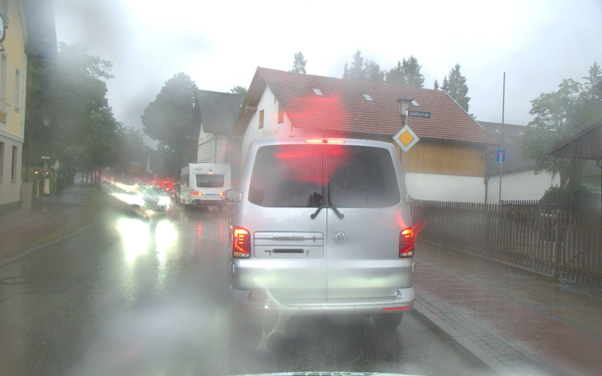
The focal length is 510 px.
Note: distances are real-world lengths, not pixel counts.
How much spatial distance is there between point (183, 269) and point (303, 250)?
508 cm

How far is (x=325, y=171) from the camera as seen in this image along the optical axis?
4799mm

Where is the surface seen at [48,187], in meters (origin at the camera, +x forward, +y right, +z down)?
(37.65, -19.14, 0.15)

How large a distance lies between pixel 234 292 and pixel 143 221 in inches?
784

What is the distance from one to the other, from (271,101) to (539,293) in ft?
102

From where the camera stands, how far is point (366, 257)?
4715 mm

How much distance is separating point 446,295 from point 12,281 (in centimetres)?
654

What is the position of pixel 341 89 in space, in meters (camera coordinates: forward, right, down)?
(36.73, 2.58, -6.61)

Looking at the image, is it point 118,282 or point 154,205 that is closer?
point 118,282

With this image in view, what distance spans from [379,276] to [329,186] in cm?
92

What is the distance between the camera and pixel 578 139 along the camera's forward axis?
20.8m

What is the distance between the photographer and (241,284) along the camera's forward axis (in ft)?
15.3

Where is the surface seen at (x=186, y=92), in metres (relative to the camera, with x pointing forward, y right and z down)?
(76.50, -18.12, -13.25)

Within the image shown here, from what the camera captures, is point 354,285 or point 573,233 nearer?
point 354,285

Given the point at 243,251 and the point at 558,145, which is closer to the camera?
the point at 243,251

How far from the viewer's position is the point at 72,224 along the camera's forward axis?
56.9 feet

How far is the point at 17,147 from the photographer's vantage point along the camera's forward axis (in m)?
21.2

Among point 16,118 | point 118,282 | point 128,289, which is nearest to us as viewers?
point 128,289

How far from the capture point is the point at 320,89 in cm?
3590

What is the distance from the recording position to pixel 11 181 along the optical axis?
20041 mm

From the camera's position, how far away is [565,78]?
26.5 m

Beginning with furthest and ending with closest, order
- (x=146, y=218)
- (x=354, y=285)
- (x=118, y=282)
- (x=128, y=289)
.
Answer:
(x=146, y=218)
(x=118, y=282)
(x=128, y=289)
(x=354, y=285)

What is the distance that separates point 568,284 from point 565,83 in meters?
21.8
